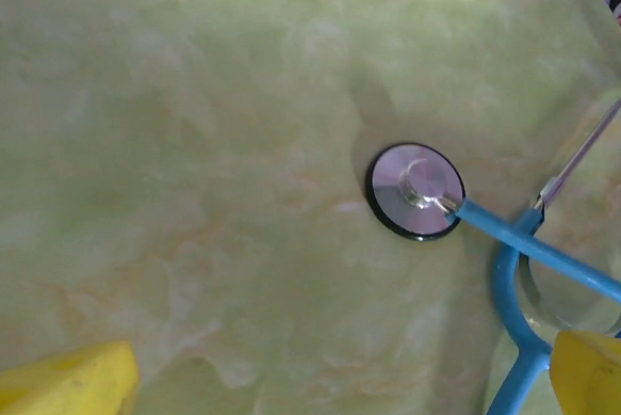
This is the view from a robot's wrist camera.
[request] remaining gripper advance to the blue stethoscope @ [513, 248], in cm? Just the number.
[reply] 7.8
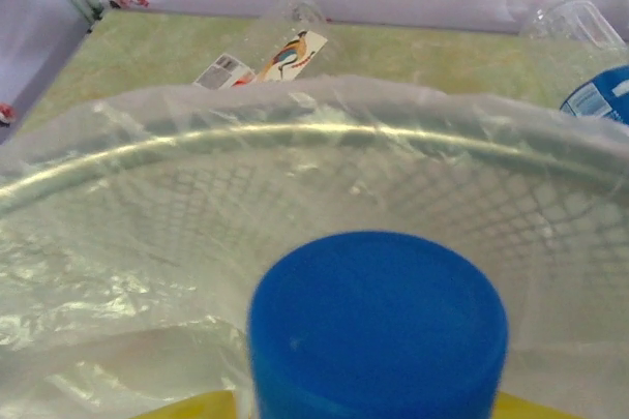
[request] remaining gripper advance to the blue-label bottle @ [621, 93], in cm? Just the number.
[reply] 24.8
